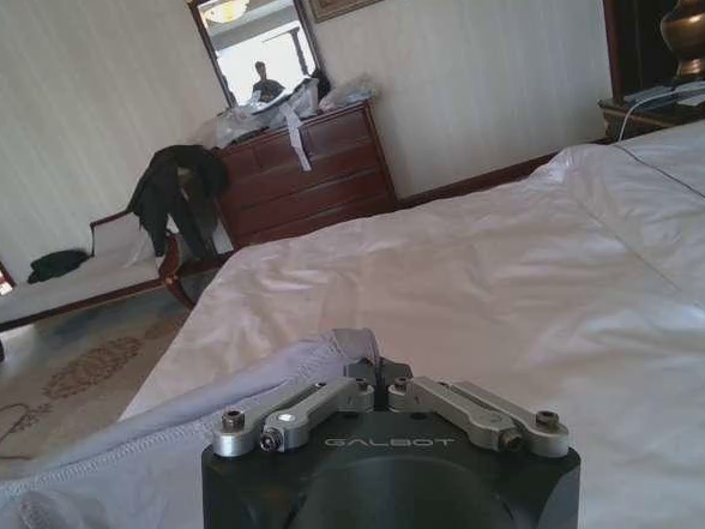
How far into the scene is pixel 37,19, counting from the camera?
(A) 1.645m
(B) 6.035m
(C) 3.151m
C
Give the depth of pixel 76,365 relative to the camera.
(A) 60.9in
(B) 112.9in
B
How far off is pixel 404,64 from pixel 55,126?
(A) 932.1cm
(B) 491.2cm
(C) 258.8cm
C
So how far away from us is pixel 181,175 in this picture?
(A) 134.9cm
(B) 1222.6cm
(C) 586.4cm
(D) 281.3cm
D
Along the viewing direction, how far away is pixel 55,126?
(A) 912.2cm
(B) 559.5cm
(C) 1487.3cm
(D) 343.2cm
D
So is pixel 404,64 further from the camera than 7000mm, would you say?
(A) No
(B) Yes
A
